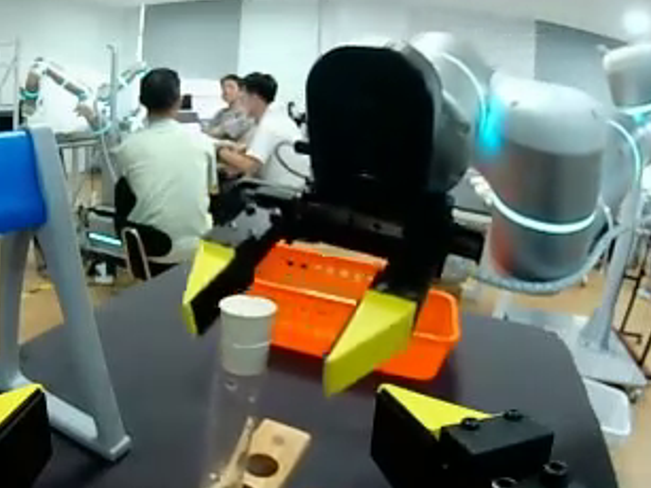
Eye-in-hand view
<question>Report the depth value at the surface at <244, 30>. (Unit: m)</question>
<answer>Estimated at 5.303 metres.</answer>
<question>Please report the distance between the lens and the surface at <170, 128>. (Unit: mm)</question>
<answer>I'd estimate 1670 millimetres.</answer>
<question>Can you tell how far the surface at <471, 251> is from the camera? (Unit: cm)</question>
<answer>Maybe 21.5 centimetres.</answer>
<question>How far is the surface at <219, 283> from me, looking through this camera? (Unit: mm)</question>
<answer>Somewhere near 206 millimetres.</answer>
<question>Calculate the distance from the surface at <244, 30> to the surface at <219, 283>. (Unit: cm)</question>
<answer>Just about 586.9 centimetres.</answer>
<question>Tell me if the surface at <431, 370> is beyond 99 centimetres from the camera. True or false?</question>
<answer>False</answer>
